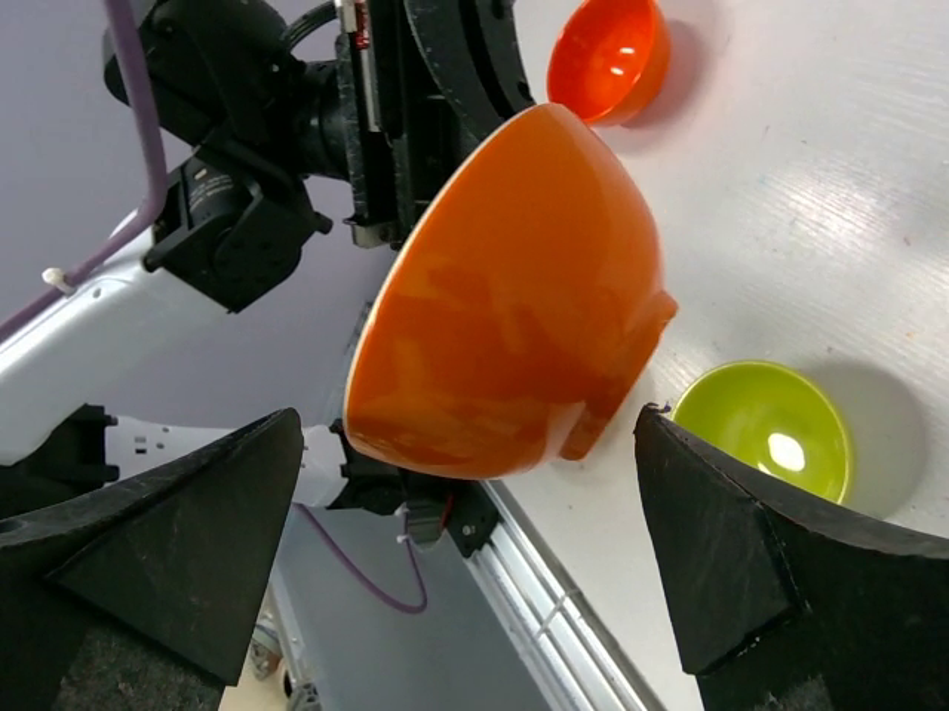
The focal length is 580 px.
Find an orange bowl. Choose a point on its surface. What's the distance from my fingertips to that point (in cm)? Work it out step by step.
Where the fingertips would meet: pixel (464, 425), depth ≈ 14.9 cm
Orange bowl: pixel (522, 311), depth ≈ 12.8 cm
Forward = object depth - fingertip depth = 12.8 - 14.9 = -2.1 cm
Right of the fingertips ≈ 1.3 cm
Down from the fingertips ≈ -2.7 cm
Total distance = sqrt(forward^2 + right^2 + down^2) = sqrt((-2.1)^2 + 1.3^2 + (-2.7)^2) = 3.7 cm
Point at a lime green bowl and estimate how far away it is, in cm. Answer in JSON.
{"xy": [759, 411], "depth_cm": 37.3}
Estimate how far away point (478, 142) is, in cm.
21.8
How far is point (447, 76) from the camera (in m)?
0.205
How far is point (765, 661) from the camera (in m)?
0.080
